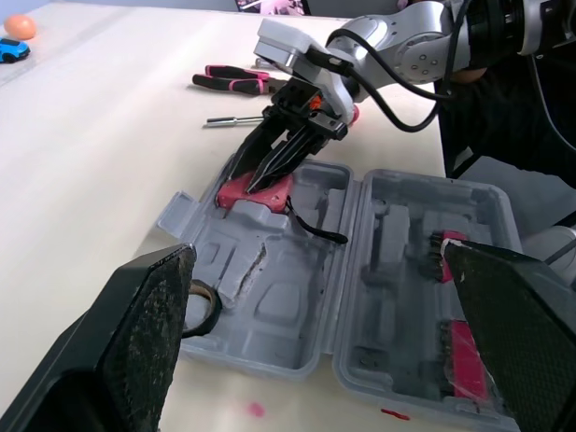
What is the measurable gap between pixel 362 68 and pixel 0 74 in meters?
0.538

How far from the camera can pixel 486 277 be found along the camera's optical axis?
0.083m

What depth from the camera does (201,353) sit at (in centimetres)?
21.6

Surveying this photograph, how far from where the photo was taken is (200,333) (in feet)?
0.728

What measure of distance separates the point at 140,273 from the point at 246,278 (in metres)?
0.181

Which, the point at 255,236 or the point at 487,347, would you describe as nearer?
the point at 487,347

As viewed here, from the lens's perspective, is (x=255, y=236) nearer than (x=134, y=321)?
No

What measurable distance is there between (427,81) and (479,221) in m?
0.129

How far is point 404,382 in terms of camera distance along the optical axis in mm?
204

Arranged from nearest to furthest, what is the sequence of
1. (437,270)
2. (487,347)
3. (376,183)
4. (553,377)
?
(553,377) → (487,347) → (437,270) → (376,183)

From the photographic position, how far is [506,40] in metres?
0.278

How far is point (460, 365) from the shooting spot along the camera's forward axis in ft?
0.676

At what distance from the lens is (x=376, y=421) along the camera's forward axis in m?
0.196

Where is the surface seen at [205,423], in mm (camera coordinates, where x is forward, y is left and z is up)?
(194, 44, -111)

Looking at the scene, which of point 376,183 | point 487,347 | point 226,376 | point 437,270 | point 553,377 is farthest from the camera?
point 376,183

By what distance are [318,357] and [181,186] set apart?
0.201m

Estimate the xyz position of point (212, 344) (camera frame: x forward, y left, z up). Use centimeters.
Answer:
(21.9, 4.5, -7.7)

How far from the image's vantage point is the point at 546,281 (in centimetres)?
6.9

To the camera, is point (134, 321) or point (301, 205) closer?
point (134, 321)

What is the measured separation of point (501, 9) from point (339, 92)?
135 millimetres

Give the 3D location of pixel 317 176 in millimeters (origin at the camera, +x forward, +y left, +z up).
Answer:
(327, -28, 35)

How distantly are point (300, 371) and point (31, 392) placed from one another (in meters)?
0.167

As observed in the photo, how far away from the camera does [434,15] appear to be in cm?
28.6
